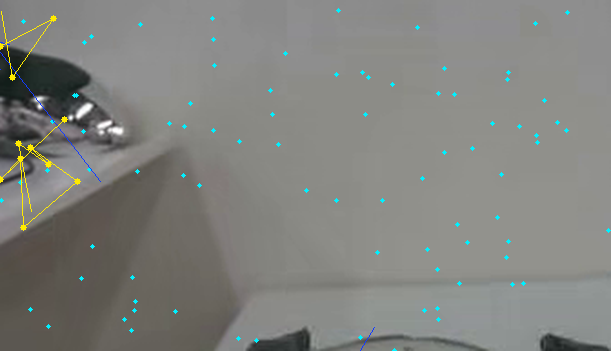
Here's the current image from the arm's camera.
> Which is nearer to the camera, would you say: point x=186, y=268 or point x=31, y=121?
point x=31, y=121
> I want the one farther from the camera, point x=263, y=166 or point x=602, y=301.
point x=263, y=166
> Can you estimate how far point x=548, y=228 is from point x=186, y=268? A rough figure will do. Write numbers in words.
forty-five centimetres
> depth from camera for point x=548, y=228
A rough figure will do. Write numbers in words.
sixty-eight centimetres
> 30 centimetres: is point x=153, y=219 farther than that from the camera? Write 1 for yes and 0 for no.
1
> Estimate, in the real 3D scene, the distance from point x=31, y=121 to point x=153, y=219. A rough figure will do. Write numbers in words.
eighteen centimetres
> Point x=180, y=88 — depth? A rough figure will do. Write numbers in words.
seventy-three centimetres
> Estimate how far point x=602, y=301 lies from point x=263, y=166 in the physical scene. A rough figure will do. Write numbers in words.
forty-two centimetres
